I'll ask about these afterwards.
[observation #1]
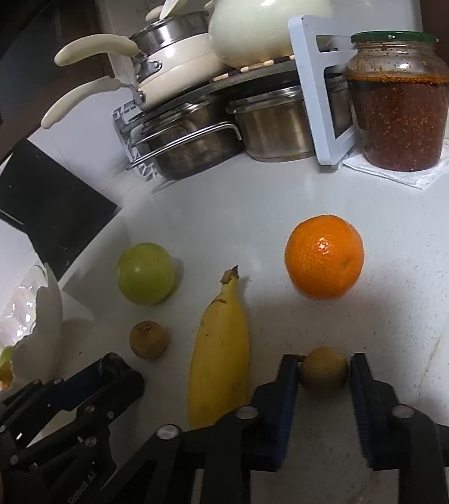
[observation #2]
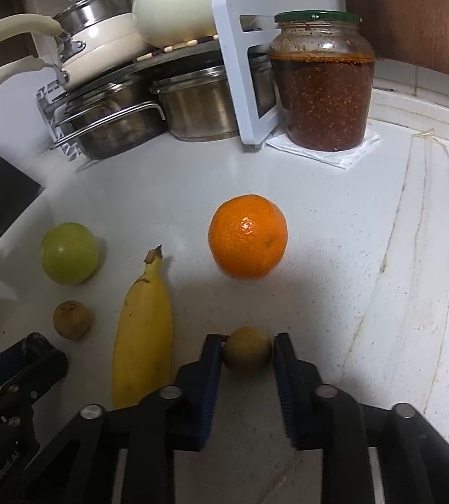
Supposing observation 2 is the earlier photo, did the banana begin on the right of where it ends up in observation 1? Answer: no
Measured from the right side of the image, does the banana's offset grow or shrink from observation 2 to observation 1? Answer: shrink
